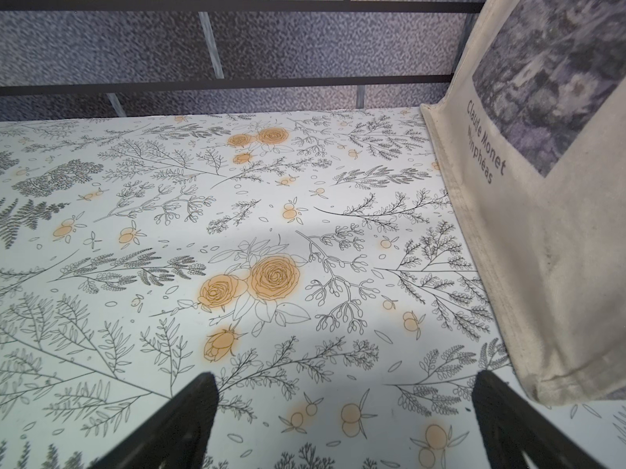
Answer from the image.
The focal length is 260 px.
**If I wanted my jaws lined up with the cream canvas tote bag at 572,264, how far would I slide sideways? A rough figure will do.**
Right by 13 cm

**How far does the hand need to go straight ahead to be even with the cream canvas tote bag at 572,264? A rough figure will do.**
7 cm

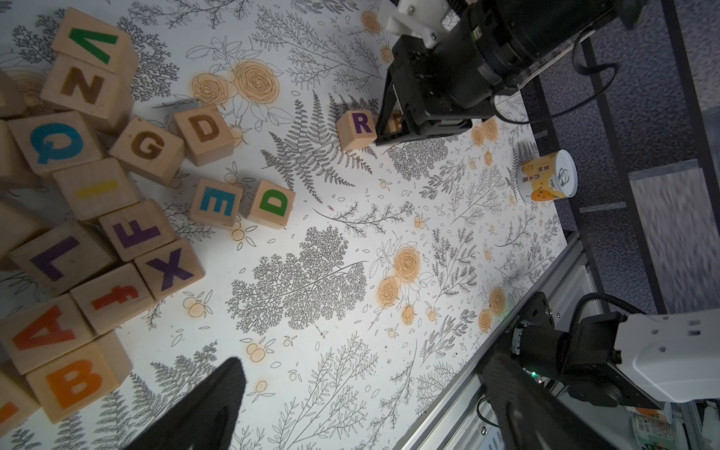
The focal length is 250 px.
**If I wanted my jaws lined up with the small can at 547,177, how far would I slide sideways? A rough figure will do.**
Right by 30 cm

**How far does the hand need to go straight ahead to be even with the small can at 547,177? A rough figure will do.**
33 cm

